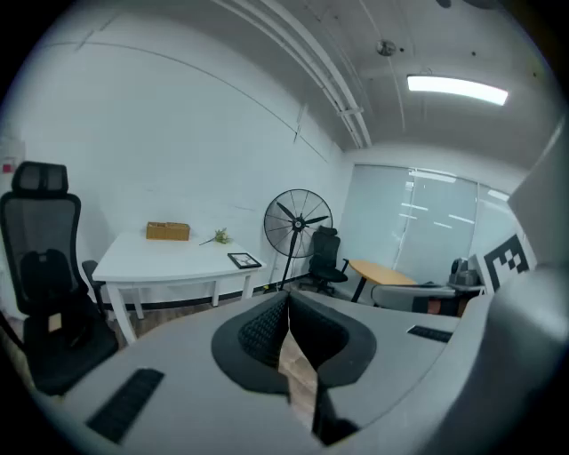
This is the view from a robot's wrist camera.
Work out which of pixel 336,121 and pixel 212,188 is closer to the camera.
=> The closer one is pixel 212,188.
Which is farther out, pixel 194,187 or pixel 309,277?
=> Pixel 309,277.
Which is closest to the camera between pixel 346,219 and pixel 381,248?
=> Closer: pixel 381,248
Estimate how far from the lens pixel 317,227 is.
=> Maybe 2.27 m.
